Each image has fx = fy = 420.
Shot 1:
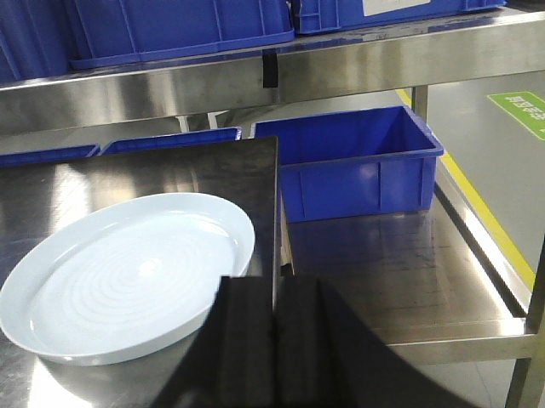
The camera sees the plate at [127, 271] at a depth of 35.0 cm.
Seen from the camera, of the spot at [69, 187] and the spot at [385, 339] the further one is the spot at [385, 339].
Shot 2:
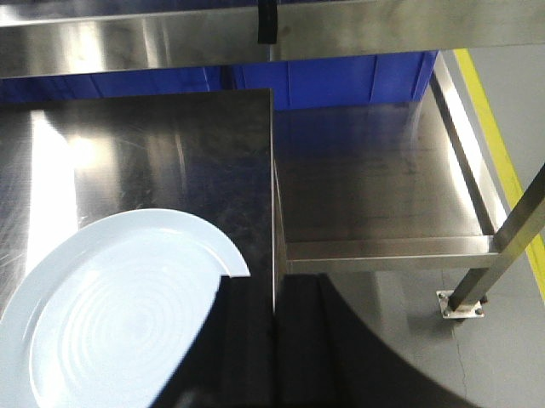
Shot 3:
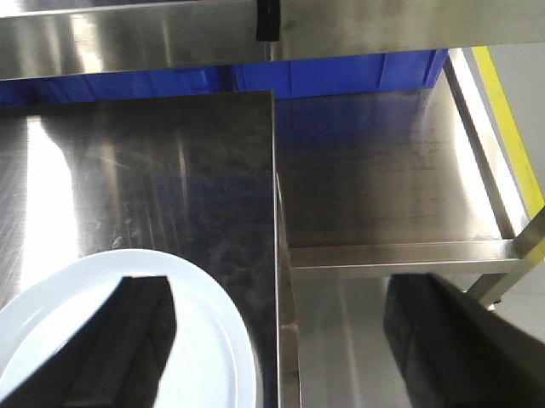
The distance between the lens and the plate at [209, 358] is 27.6 cm.
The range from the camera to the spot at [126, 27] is 33.6 cm.
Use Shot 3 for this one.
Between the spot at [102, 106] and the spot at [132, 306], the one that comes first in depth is the spot at [132, 306].
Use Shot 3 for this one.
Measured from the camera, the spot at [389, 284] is 10.8 cm away.
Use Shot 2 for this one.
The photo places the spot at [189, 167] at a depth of 41.6 cm.
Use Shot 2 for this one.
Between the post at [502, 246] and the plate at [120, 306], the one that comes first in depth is the plate.
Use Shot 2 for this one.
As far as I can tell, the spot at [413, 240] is 80.3 cm from the camera.
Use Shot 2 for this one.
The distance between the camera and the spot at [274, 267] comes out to 34.1 cm.
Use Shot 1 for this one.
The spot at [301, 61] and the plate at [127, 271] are 30.2 cm apart.
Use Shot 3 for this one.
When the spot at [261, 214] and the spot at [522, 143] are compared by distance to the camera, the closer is the spot at [261, 214].
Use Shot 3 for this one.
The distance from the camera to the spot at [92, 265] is 29.9 cm.
